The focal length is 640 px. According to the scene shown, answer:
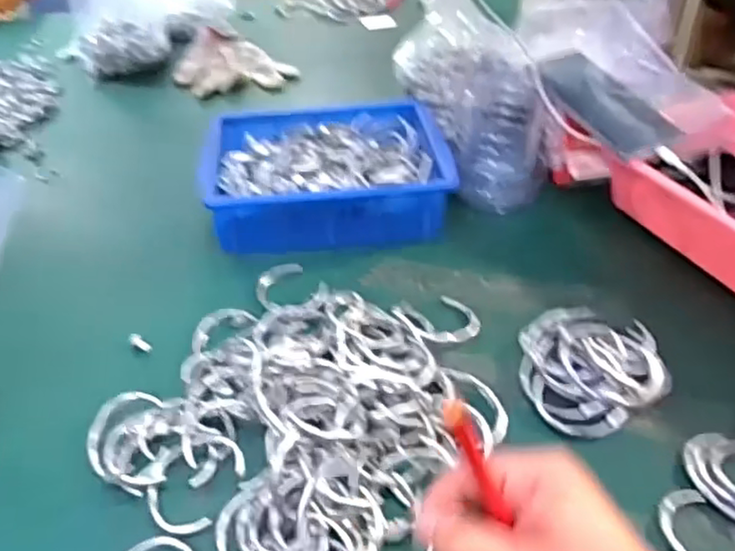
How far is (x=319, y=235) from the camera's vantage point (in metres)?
0.61

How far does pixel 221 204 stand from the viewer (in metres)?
0.58

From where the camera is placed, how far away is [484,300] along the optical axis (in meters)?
0.58

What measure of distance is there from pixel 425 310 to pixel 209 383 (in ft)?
0.64

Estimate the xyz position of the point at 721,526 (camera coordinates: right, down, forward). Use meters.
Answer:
(0.218, 0.154, 0.433)

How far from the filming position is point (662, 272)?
1.999ft

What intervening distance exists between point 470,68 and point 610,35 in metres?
0.18

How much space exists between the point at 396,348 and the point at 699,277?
0.938 feet

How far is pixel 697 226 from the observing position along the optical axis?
56.1cm

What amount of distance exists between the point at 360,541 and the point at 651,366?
9.78 inches

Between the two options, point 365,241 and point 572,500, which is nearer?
point 572,500

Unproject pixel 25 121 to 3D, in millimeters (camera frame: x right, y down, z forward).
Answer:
(-459, -206, 805)

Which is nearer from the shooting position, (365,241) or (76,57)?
(365,241)

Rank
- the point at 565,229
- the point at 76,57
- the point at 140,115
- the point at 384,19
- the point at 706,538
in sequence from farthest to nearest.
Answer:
the point at 384,19 → the point at 76,57 → the point at 140,115 → the point at 565,229 → the point at 706,538

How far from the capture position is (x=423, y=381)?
486mm

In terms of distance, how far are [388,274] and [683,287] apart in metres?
0.26

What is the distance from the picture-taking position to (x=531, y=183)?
0.68 meters

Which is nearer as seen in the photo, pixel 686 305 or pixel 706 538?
pixel 706 538

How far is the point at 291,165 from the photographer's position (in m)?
0.60

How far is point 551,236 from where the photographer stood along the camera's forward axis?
2.167 feet

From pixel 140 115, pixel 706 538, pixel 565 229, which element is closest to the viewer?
pixel 706 538

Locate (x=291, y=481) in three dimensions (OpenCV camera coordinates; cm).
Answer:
(-5.0, 13.2, 42.4)

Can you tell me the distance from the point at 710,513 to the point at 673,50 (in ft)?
1.74
